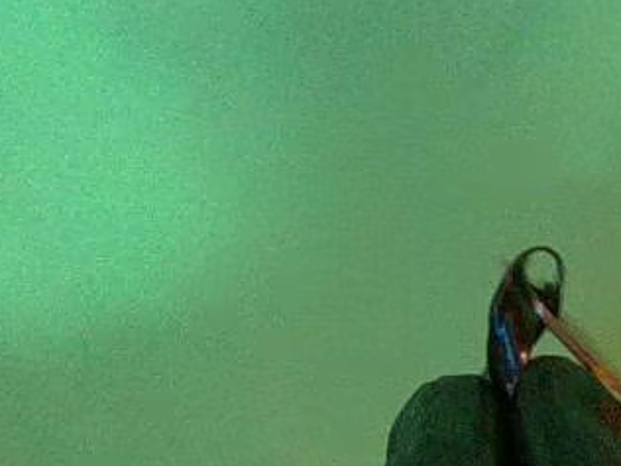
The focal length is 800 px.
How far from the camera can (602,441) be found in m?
0.072

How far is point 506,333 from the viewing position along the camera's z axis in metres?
0.096

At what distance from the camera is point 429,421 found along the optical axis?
0.258 feet

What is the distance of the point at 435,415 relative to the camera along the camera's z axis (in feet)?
0.262

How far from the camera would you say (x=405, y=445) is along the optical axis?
0.252 ft

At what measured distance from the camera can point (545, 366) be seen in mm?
89
